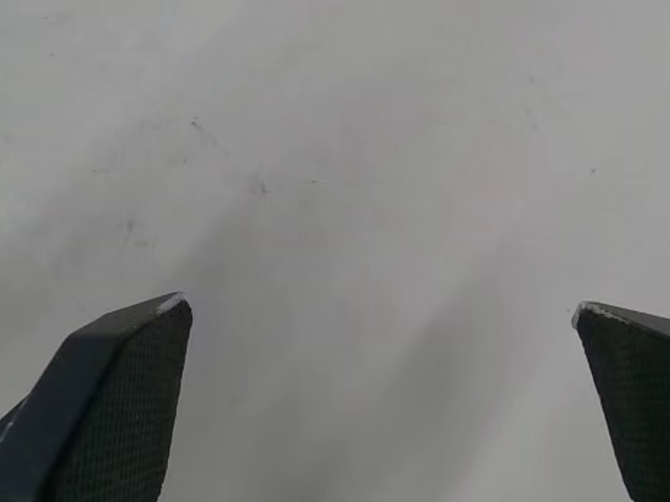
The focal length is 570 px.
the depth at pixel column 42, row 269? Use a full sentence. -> The camera is separated from pixel column 42, row 269 by 132 mm.
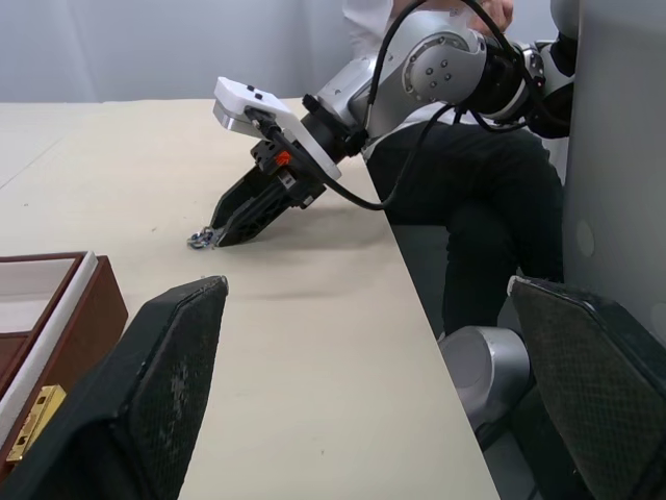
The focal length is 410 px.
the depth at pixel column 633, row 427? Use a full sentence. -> The camera is separated from pixel column 633, row 427 by 62 mm.
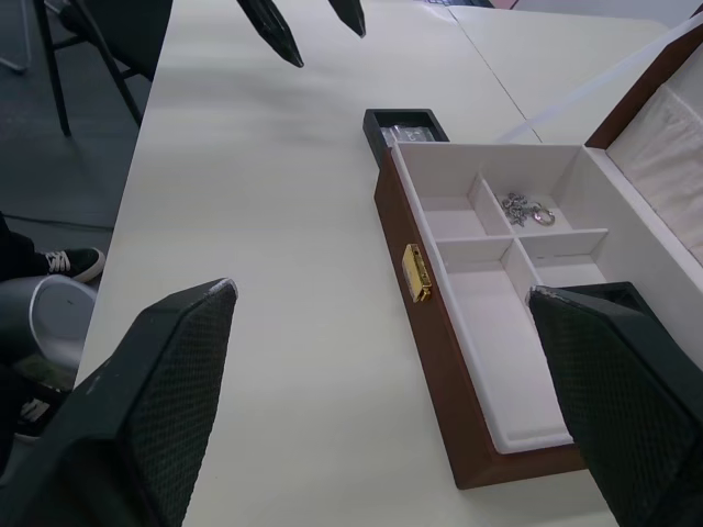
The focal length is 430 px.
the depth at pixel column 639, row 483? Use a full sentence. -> The camera is separated from pixel column 639, row 483 by 67 mm.
